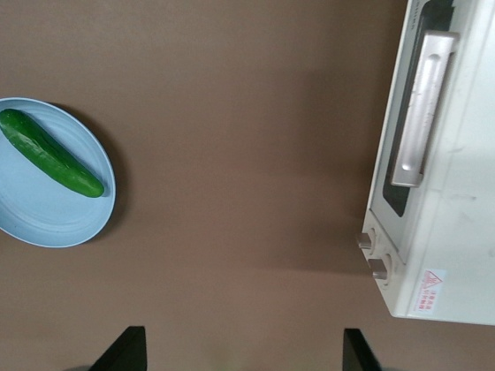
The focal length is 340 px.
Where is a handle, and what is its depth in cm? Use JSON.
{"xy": [423, 110], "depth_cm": 29.6}
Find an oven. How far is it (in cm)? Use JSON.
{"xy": [490, 177], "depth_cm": 30.1}
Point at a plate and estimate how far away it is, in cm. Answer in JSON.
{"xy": [40, 208], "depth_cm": 53.0}
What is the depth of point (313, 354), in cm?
64.9
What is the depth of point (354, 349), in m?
0.118
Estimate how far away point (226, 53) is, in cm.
45.2
